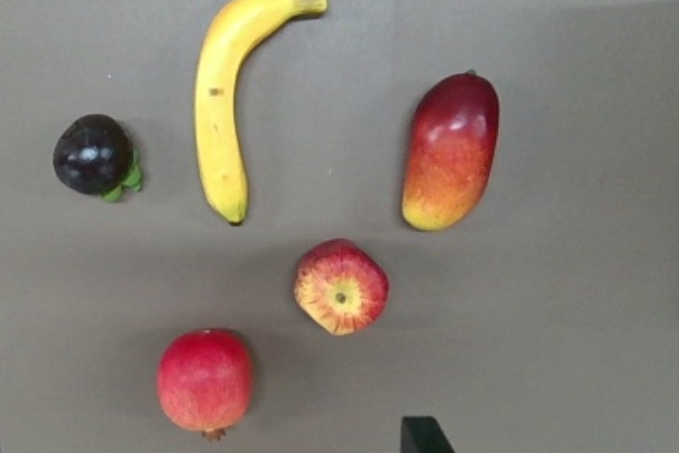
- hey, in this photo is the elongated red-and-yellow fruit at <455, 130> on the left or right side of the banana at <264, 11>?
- right
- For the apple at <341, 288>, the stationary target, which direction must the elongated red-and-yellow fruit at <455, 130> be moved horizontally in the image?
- left
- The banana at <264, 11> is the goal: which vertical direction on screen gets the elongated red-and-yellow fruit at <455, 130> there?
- up
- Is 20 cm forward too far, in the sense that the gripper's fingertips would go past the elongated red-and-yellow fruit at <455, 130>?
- nope
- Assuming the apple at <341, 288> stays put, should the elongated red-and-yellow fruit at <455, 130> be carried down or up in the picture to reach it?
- down
